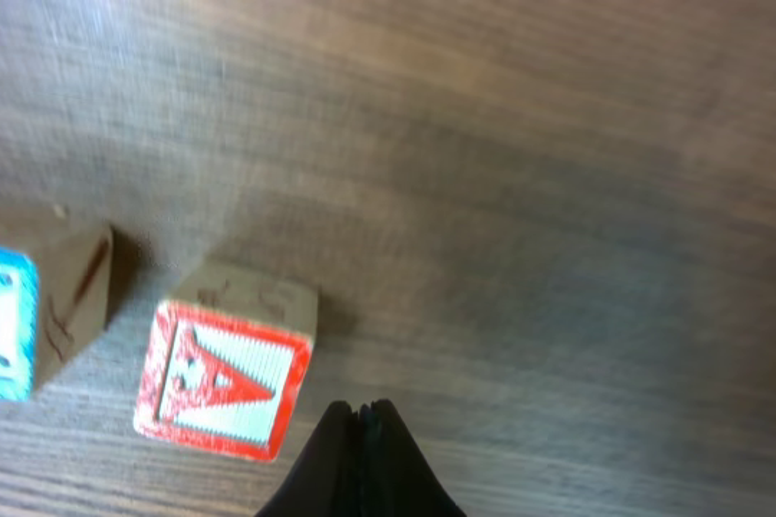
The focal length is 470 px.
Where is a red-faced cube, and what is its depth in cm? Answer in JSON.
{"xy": [234, 323], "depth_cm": 8.7}
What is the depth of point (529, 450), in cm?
13.5
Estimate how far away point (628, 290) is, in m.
0.123
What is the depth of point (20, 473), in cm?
12.6
